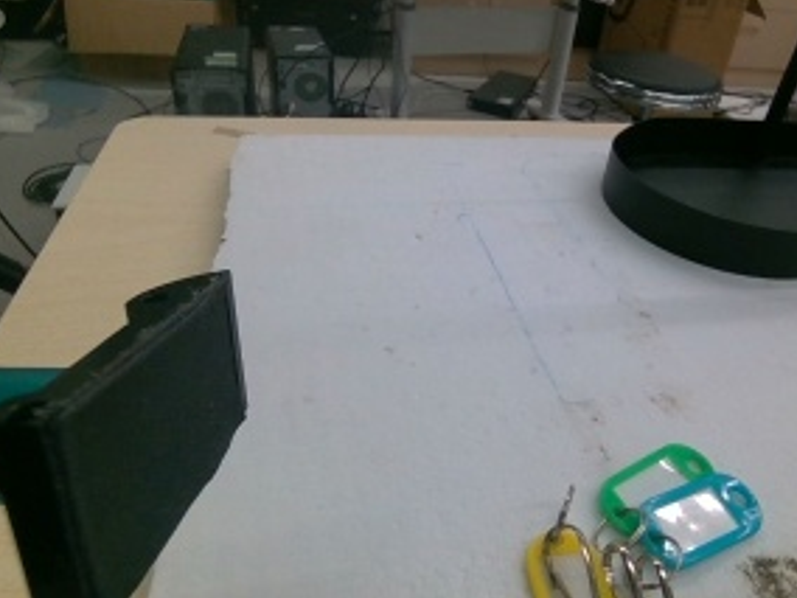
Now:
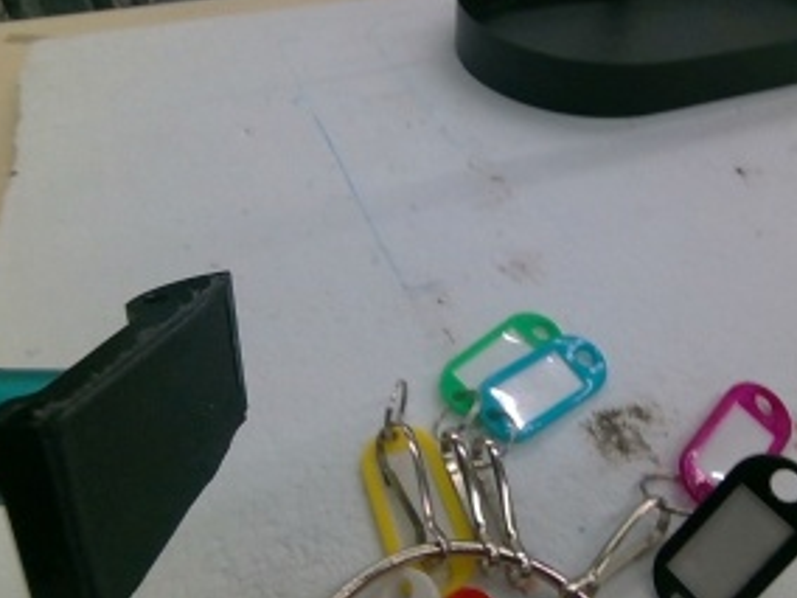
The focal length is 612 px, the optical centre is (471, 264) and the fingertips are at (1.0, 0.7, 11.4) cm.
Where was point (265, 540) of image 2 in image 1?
out of view
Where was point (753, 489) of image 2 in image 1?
out of view
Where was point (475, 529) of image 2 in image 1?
out of view
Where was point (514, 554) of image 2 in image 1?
out of view
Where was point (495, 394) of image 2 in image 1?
[656, 517]
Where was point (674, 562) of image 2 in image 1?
out of view
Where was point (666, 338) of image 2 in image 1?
out of view
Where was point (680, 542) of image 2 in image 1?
out of view
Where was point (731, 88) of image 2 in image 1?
out of view
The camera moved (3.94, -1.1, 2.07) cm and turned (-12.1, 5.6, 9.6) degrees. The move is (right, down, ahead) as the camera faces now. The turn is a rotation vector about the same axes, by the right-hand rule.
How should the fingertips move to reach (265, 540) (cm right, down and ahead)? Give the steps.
Same point in image 1: out of view, so can't triangulate
Depth ≈ 15.6 cm
Right of the camera = (x − centre x) × depth / focal length = (265 − 471) × 15.6 / 612 = -5.3 cm
Down from the camera = (y − centre y) × depth / focal length = (540 − 264) × 15.6 / 612 = 7.0 cm
From the fingertips = (right, down, depth) − fingertips = (-5.3, 7.0, 15.6) − (1.0, 0.7, 11.4) = (-6.3, 6.3, 4.2) cm
Between the fingers? no
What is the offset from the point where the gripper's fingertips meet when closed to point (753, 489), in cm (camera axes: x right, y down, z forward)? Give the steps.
Same point in image 1: out of view, so can't triangulate
Depth ≈ 14.3 cm
Right of the camera = (x − centre x) × depth / focal length = (753 − 471) × 14.3 / 612 = 6.6 cm
Down from the camera = (y − centre y) × depth / focal length = (489 − 264) × 14.3 / 612 = 5.3 cm
From the fingertips = (right, down, depth) − fingertips = (6.6, 5.3, 14.3) − (1.0, 0.7, 11.4) = (5.6, 4.6, 2.9) cm
Between the fingers? no
